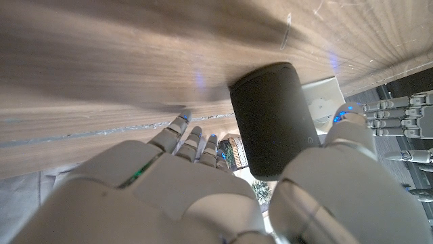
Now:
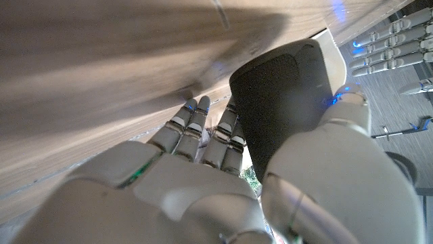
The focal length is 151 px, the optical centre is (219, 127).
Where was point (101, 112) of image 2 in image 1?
[159, 87]
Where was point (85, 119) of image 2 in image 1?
[147, 88]
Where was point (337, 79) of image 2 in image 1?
hidden
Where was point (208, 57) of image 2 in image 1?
[250, 69]
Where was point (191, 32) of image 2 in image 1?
[255, 44]
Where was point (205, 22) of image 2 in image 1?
[266, 40]
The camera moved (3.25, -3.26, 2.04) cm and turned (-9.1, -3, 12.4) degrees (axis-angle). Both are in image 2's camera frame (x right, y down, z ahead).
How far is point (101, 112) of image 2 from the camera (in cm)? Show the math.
In image 1: (159, 87)
Lens distortion: small
Corrected for the turn = (159, 87) rotated by (9.1, 3, -12.4) degrees = (155, 75)
Parallax in x = 155 − 101 = 54 px
Pixels from centre = 155 − 219 = -64 px
Depth = (focal length × move right − pixels from centre × move ahead) ÷ parallax = (151 × 3.25 − (-64) × 2.04) ÷ 54 = (490.75 − (-130.56)) ÷ 54 = 621.31 ÷ 54 = 11.5 cm
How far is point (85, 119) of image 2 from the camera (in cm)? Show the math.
In image 1: (147, 88)
Lens distortion: small
Corrected for the turn = (147, 88) rotated by (9.1, 3, -12.4) degrees = (144, 79)
Parallax in x = 144 − 85 = 59 px
Pixels from centre = 144 − 219 = -75 px
Depth = (focal length × move right − pixels from centre × move ahead) ÷ parallax = (151 × 3.25 − (-75) × 2.04) ÷ 59 = (490.75 − (-153)) ÷ 59 = 643.75 ÷ 59 = 10.9 cm
